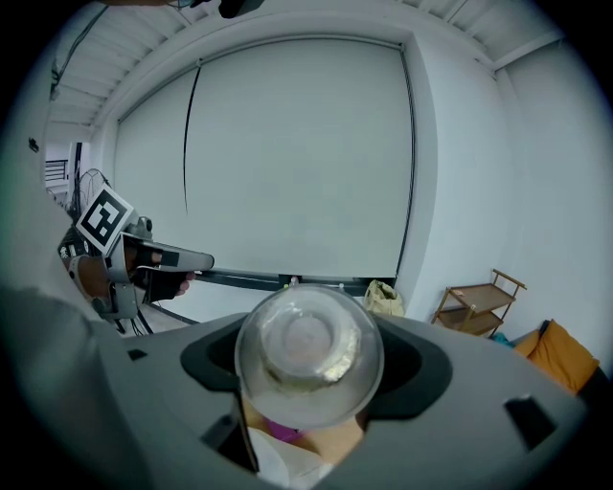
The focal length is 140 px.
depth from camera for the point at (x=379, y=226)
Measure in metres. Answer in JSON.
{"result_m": 0.949}

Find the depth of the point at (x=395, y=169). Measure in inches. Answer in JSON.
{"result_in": 32.9}

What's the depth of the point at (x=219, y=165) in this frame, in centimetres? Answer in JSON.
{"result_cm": 89.0}

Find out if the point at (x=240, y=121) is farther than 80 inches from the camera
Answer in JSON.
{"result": false}

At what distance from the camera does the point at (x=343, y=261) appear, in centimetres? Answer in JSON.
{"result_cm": 103.4}

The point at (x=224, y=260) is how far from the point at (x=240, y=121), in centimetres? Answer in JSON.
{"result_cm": 107.7}

